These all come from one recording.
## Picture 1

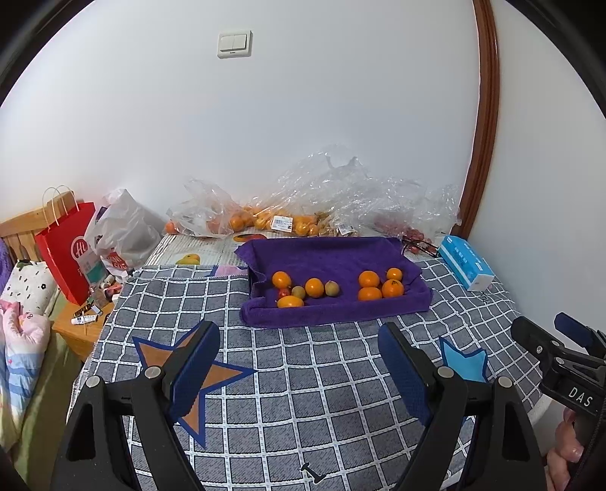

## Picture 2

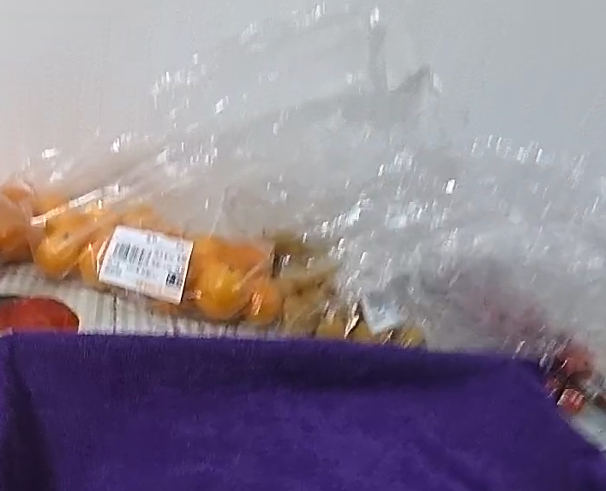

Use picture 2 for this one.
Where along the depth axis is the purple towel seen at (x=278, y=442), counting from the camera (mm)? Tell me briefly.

Close to 243 millimetres.

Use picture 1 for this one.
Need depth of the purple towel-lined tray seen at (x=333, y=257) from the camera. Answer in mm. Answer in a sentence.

It's about 518 millimetres away.

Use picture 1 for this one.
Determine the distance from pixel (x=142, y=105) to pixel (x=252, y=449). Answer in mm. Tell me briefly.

About 804 millimetres, straight-line.

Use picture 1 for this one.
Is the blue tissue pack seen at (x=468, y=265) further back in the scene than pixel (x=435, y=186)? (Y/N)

N

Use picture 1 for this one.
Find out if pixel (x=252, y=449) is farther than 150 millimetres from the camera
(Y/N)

Y

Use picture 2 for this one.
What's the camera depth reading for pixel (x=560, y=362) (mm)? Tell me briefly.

Maybe 411 millimetres.

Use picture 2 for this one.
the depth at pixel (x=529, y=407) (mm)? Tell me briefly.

Depth: 318 millimetres.

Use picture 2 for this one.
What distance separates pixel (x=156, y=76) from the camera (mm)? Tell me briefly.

Depth: 363 millimetres.

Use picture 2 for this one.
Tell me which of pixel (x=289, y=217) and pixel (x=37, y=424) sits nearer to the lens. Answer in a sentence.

It looks like pixel (x=37, y=424) is nearer.

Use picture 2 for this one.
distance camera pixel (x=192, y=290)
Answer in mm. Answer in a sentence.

It's about 317 millimetres away.

